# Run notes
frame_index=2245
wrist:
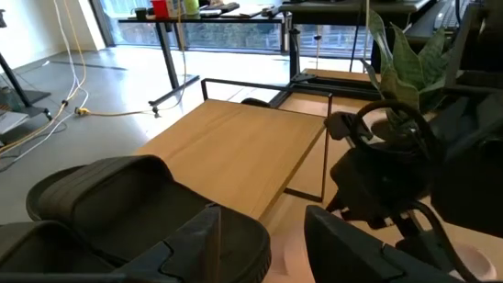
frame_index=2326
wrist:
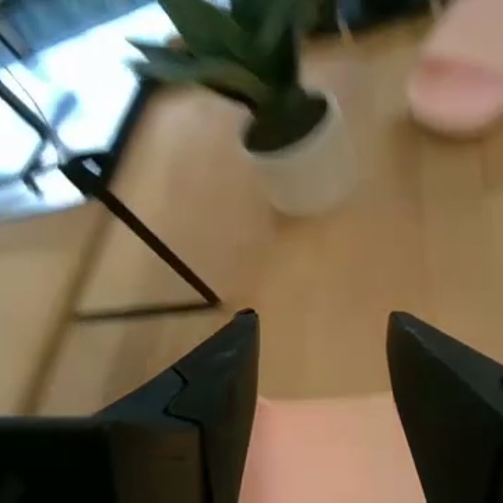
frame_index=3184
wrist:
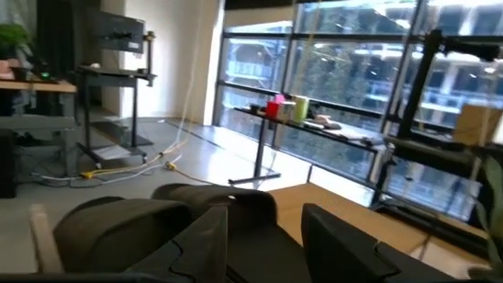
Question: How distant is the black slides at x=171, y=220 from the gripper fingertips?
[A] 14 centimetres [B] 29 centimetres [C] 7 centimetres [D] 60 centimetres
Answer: A

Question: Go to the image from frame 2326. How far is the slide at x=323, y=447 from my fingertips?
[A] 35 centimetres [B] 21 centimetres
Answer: B

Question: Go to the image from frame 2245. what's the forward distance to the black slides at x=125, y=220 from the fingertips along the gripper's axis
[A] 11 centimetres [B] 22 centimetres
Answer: A

